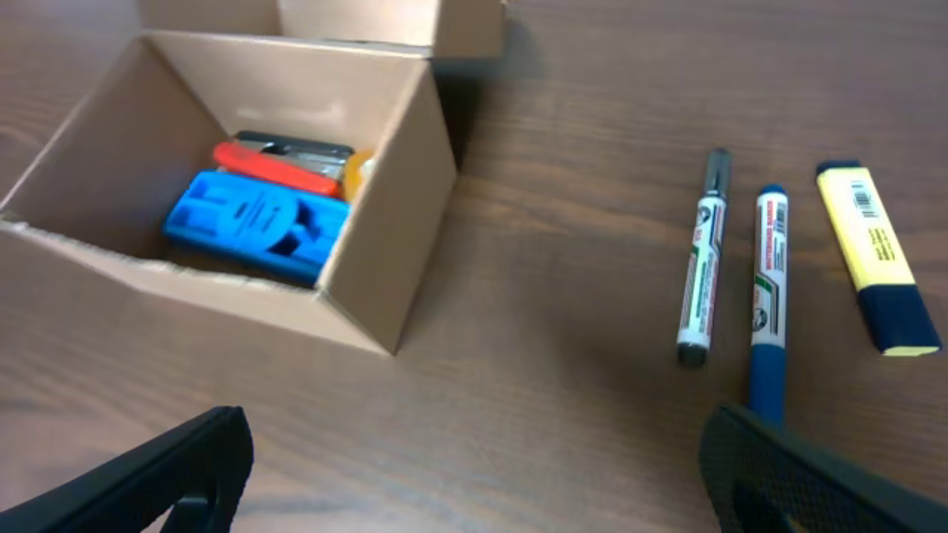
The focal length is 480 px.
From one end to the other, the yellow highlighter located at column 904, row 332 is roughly 114 mm.
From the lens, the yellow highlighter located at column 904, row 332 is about 232 mm away.
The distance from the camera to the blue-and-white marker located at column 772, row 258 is 261 mm.
